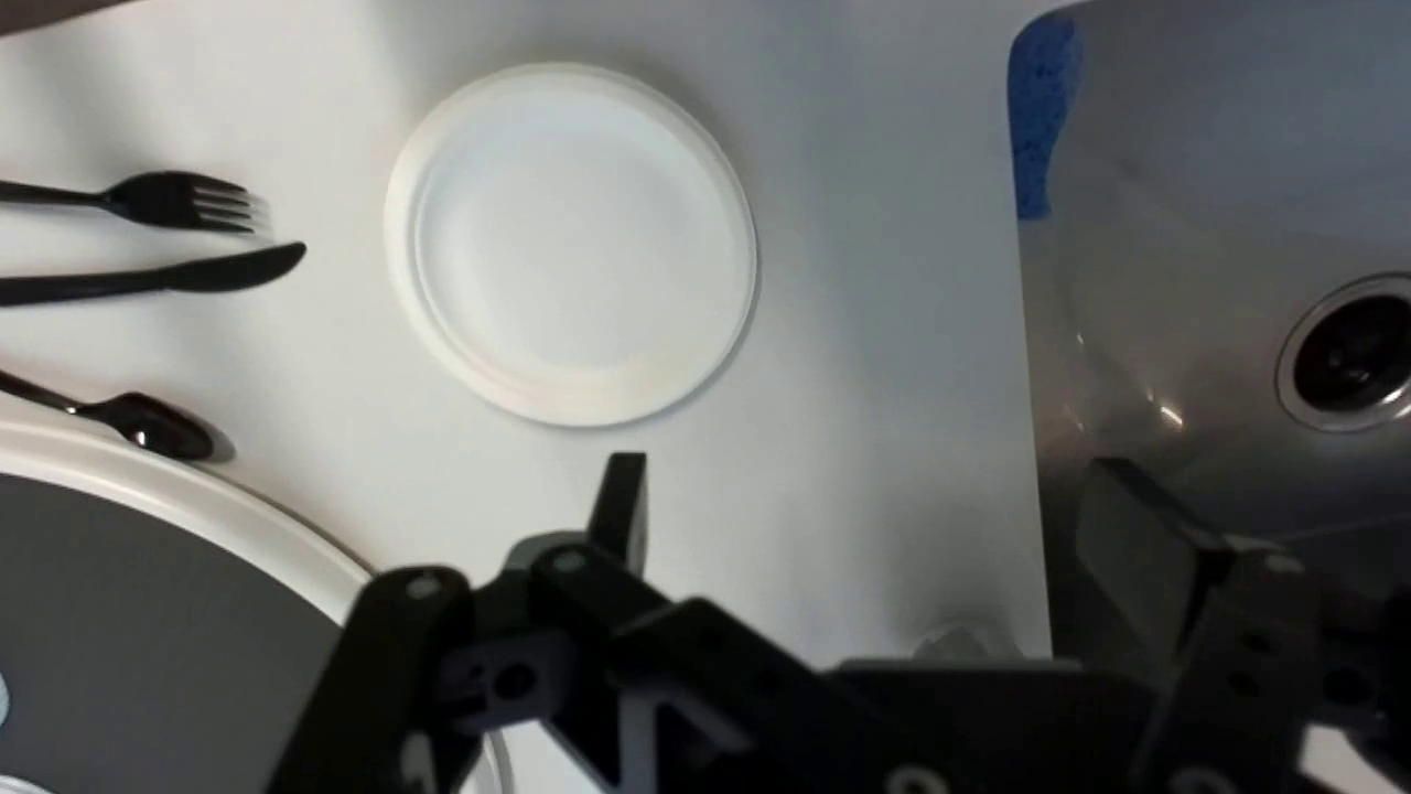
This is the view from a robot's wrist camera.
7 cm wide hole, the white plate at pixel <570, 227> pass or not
no
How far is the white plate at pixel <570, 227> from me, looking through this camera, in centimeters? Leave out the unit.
33.6
